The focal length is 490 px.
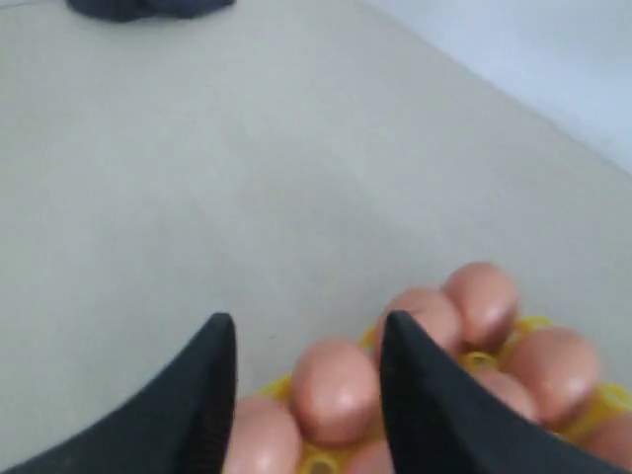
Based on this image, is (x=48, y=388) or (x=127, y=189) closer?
(x=48, y=388)

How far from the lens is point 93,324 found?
0.988ft

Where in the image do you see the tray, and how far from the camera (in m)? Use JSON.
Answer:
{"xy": [277, 388], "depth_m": 0.235}

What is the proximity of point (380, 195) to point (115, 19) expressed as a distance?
0.421 m

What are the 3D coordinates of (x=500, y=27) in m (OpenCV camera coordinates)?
(0.197, -0.201, 0.522)

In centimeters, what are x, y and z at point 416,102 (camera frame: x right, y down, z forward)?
(10.8, -12.1, 51.8)

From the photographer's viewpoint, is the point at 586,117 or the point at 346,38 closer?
the point at 586,117

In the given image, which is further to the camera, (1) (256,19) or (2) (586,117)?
(1) (256,19)

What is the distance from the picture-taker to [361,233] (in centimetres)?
37.5

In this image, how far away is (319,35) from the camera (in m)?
0.616

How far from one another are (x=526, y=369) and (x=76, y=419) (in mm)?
233

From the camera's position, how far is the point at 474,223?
393 mm

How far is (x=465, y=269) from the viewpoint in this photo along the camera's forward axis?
0.264m

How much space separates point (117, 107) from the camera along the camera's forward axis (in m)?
0.466

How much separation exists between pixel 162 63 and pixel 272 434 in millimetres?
445

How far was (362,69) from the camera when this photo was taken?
561mm

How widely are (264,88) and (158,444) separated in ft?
1.567

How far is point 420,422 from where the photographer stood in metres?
0.091
